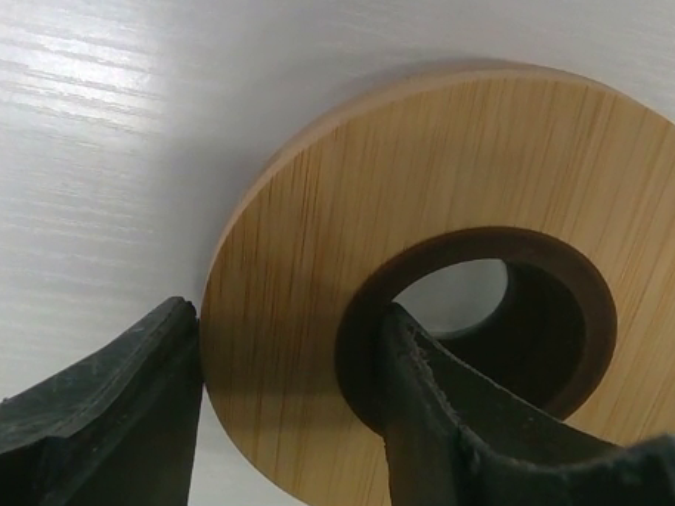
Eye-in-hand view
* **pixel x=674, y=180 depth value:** 4.9 in
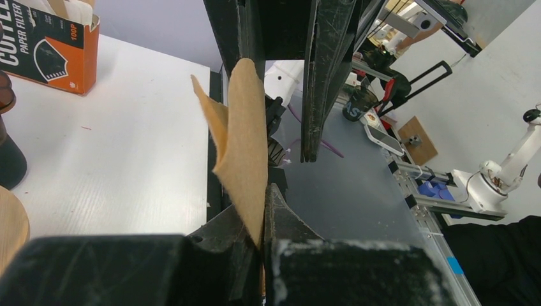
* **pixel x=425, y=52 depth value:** 100.7 in
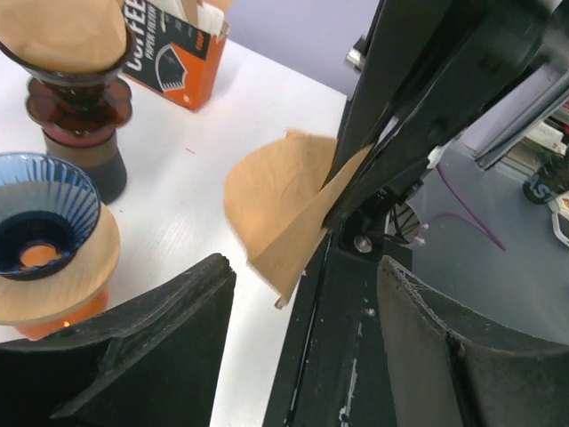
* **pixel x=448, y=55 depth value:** 6.0 in
